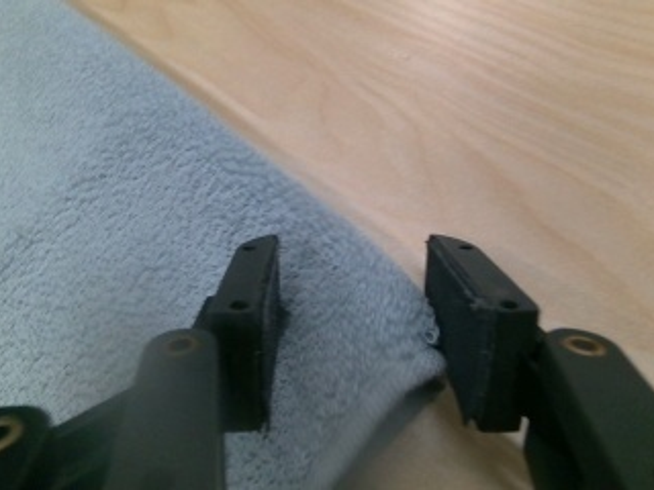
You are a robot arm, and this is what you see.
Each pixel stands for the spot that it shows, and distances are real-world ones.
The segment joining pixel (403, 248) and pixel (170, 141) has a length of 0.092 m.
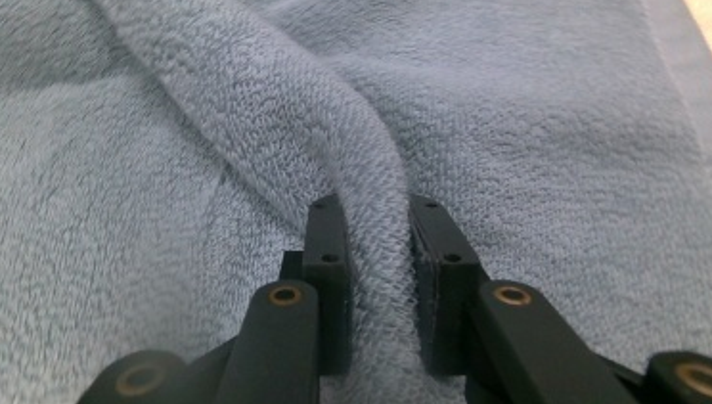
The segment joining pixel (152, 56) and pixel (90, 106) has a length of 0.039 m.
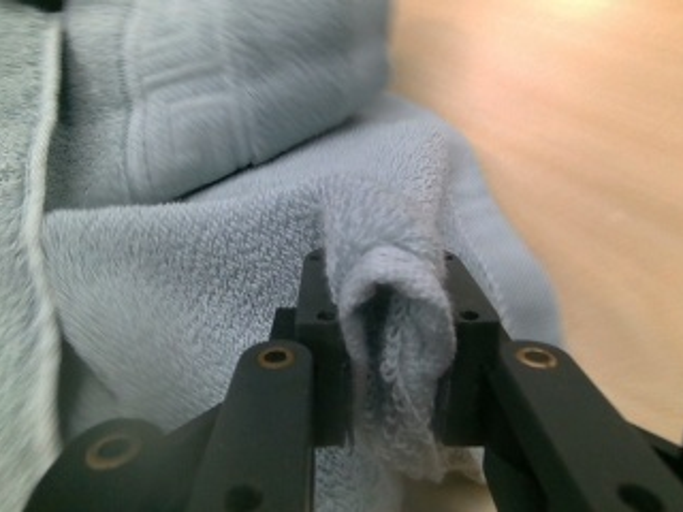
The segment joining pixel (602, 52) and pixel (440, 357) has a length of 0.193 m.
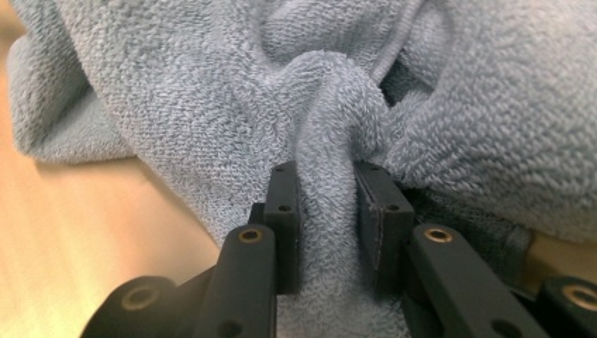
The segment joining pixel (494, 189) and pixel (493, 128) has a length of 0.016 m.
